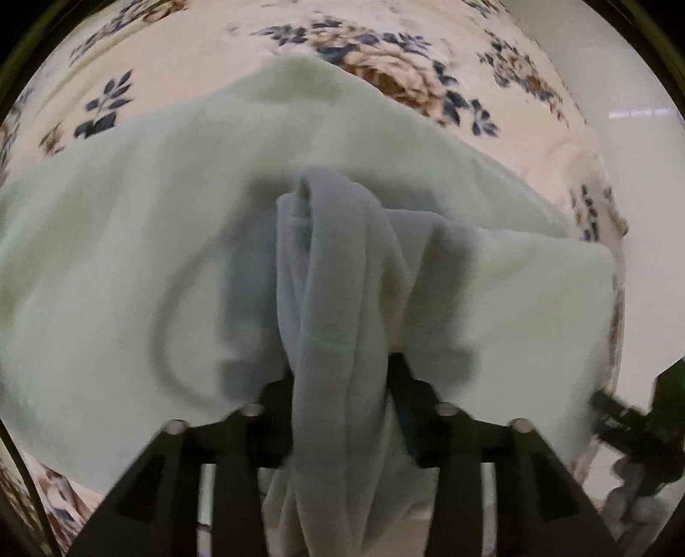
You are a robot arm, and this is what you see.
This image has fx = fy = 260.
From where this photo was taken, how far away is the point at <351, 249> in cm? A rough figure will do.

Roughly 9 cm.

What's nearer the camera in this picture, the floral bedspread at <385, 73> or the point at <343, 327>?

The point at <343, 327>.

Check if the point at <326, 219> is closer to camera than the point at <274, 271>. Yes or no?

Yes.

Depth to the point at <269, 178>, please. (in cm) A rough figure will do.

Roughly 13 cm.

